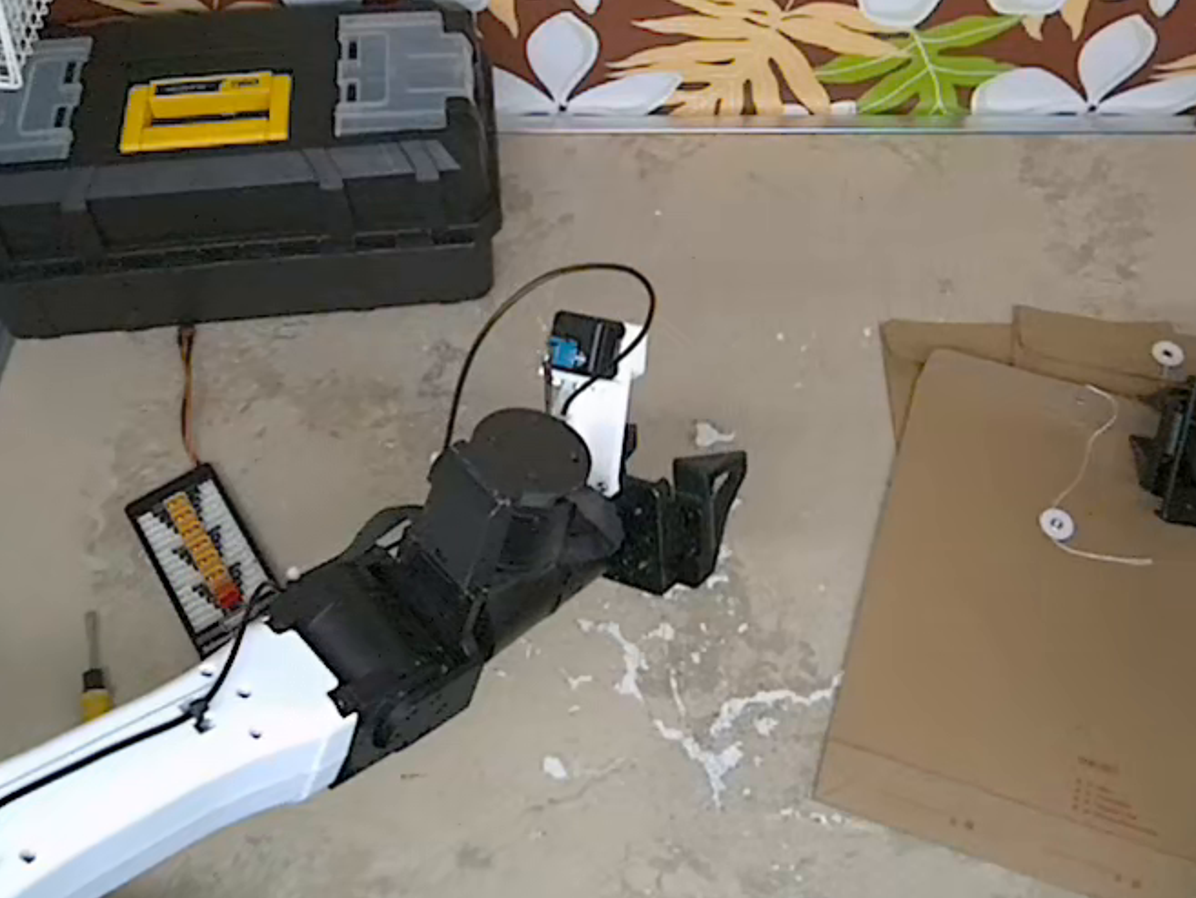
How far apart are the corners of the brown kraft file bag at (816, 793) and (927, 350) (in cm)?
34.0
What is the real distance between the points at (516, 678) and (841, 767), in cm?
22.4
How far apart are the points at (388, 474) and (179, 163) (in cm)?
27.7
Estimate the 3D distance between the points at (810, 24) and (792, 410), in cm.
35.5
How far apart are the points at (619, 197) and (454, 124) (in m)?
0.226
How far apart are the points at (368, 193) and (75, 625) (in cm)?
36.0
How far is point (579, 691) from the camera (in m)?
0.903
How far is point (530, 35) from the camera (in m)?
1.204
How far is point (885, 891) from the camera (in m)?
0.827
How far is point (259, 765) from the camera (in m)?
0.523
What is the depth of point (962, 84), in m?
1.244
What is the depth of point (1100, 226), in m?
1.159
